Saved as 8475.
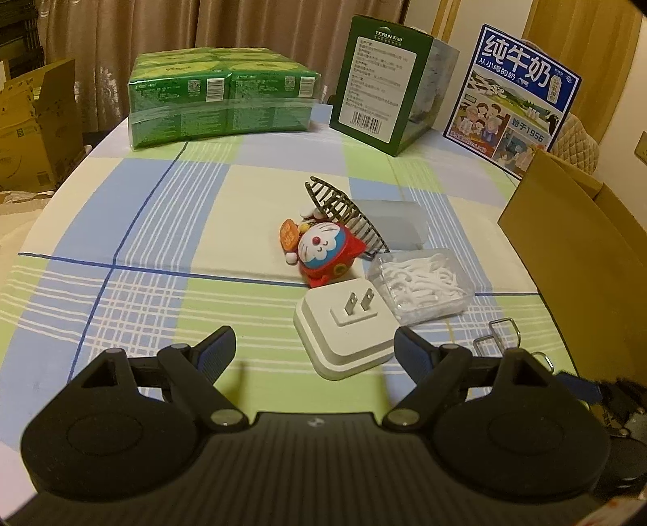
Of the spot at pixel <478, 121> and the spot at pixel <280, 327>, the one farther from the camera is the spot at pixel <478, 121>.
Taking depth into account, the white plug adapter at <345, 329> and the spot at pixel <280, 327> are 5 centimeters apart.
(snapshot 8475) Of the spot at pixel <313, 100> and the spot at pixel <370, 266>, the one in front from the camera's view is the spot at pixel <370, 266>.
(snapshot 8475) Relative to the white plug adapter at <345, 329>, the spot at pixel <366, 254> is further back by 7 centimeters.
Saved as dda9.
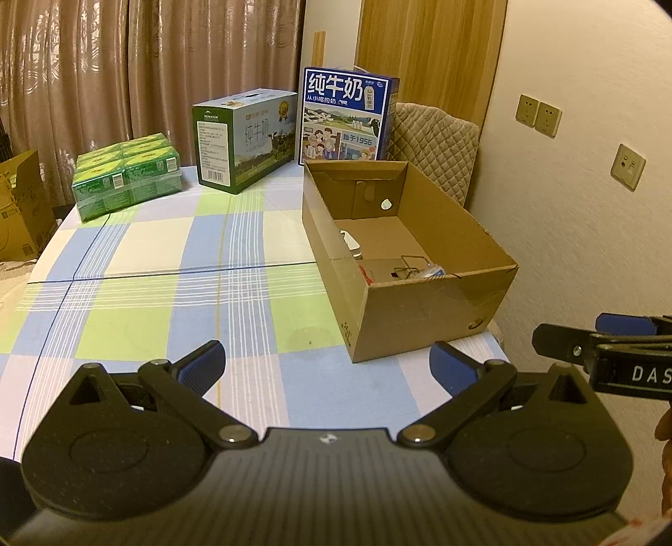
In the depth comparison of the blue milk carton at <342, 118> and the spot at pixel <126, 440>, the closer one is the spot at pixel <126, 440>.
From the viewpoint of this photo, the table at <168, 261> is 48 centimeters away.
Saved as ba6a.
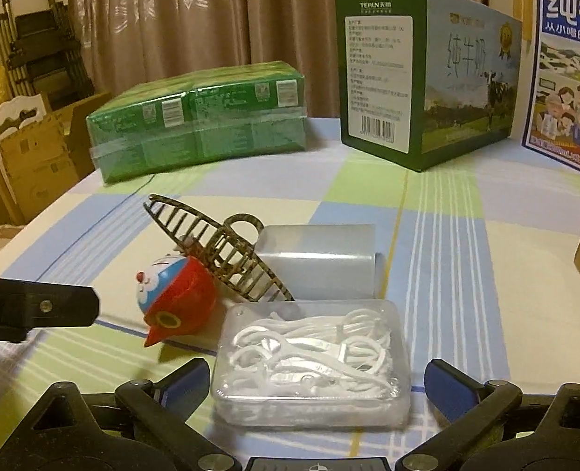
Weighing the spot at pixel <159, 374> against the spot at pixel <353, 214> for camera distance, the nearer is the spot at pixel <159, 374>.
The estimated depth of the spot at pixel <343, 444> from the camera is 13 centimeters.
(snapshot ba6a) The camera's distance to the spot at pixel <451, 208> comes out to 28 centimeters.
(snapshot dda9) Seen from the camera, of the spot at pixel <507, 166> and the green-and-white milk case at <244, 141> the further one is the spot at pixel <507, 166>.
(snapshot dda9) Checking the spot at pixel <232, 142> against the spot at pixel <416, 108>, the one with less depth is the spot at pixel <232, 142>.
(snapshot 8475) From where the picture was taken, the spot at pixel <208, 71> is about 31 centimeters away.
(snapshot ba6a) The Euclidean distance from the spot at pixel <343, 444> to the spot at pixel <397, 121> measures 31 centimeters.
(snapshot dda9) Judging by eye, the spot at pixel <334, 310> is 43 centimeters from the camera.
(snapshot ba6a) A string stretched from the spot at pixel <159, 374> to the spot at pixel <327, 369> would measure 9 centimeters.
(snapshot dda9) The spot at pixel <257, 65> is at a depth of 128 centimeters.
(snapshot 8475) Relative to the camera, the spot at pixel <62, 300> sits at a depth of 17 centimeters.
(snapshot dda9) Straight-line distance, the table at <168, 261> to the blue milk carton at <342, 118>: 51 centimeters.
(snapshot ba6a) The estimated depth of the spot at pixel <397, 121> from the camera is 34 centimeters.
